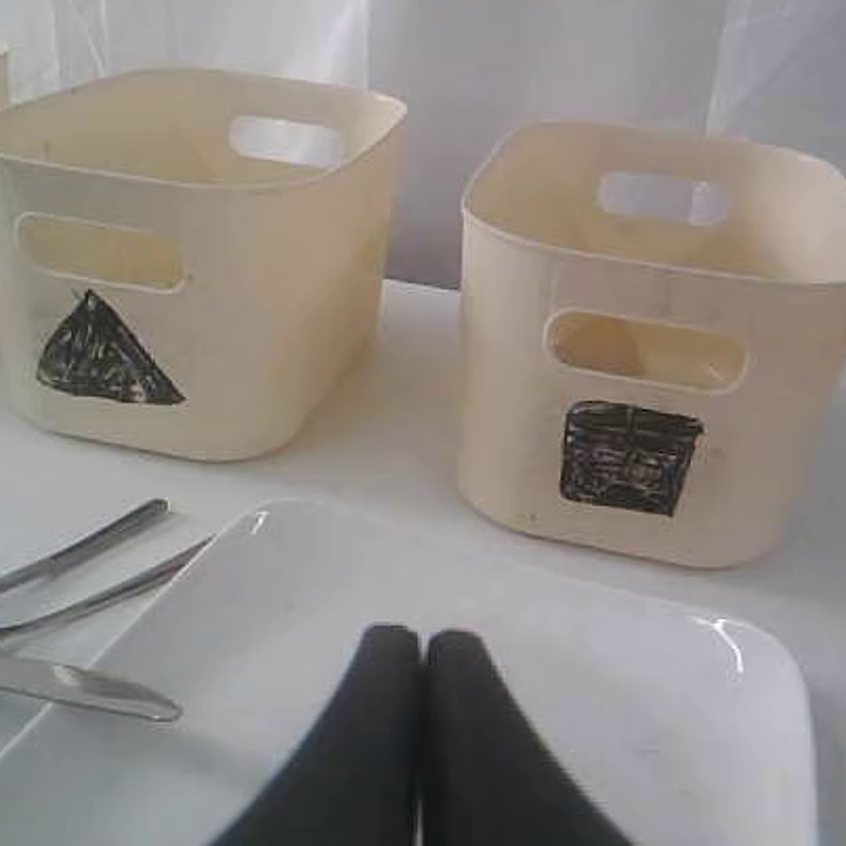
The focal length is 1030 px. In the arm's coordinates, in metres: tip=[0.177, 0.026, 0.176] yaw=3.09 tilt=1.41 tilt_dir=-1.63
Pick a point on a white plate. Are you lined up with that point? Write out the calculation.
White plate: pixel (668, 706)
Where the gripper would land if it went straight down: below the picture
Offset right in the picture ~ 0.098 m
Offset up in the picture ~ 0.183 m
Picture right, in the arm's axes = (cos(yaw), sin(yaw)) = (cos(3.09), sin(3.09)) = (-0.999, 0.052)
Picture up, in the arm's axes = (-sin(yaw), cos(yaw)) = (-0.052, -0.999)
Move = offset right * picture right + offset up * picture up = 0.098 * (-0.999, 0.052) + 0.183 * (-0.052, -0.999) = (-0.107, -0.178) m
Target = tip + move = (0.177, 0.026) + (-0.107, -0.178) = (0.070, -0.152) m
Distance to move = sqrt((-0.107)**2 + (-0.178)**2) = 0.208 m
Lined up (within 0.02 m)? 0.208 >= 0.02, so no
